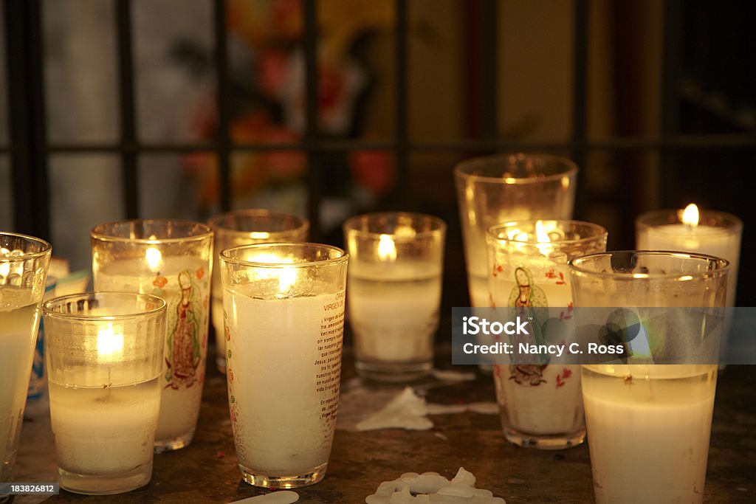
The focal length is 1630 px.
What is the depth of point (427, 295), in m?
1.034
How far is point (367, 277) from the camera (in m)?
1.025
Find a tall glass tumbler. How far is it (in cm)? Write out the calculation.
Pixel: (284, 356)
Endpoints: (282, 485), (284, 243)
Size in the image = sqrt((284 - 282)**2 + (485 - 243)**2) = 242 px
Actual size ~ 12.6 cm
Depth = focal length * actual size / size in the image = 1630 * 12.6 / 242 = 84.9 cm
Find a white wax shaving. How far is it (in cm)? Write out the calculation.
Pixel: (417, 412)
Endpoints: (356, 424), (497, 405)
Size in the image = sqrt((497 - 356)**2 + (424 - 405)**2) = 142 px
Actual size ~ 8.4 cm
Depth = focal length * actual size / size in the image = 1630 * 8.4 / 142 = 96.4 cm
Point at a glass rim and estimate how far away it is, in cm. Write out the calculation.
Pixel: (652, 276)
Endpoints: (568, 265), (730, 265)
Size in the image = 730 - 568 = 162 px
Actual size ~ 7.9 cm
Depth = focal length * actual size / size in the image = 1630 * 7.9 / 162 = 79.5 cm
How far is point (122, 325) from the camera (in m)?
0.837
